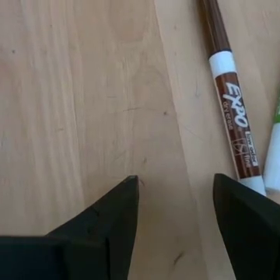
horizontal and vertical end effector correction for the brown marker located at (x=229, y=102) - right 2.6 cm, up 3.2 cm
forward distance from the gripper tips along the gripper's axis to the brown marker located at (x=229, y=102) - 1.8 cm
